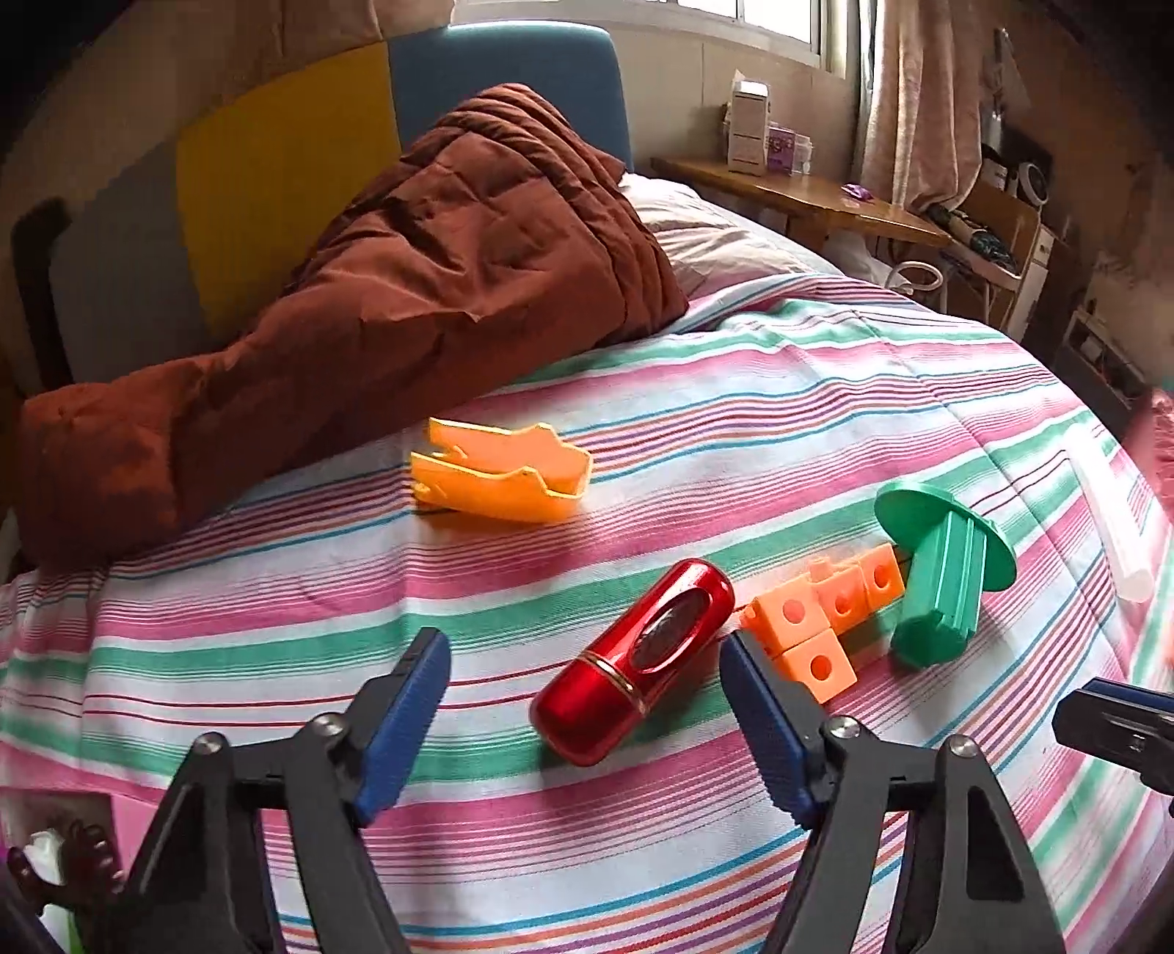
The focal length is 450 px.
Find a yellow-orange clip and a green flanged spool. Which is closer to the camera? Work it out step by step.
Yellow-orange clip: pixel (523, 475), depth ~ 15.0 cm
Green flanged spool: pixel (960, 551), depth ~ 11.8 cm
Compare the depths: 11.8 < 15.0
Closer: green flanged spool
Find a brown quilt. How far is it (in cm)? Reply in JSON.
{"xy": [495, 256], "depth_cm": 21.9}
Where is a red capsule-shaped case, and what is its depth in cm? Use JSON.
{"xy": [609, 687], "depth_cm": 11.0}
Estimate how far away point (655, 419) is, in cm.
20.6
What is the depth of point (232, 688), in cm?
12.3
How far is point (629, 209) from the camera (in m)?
0.27
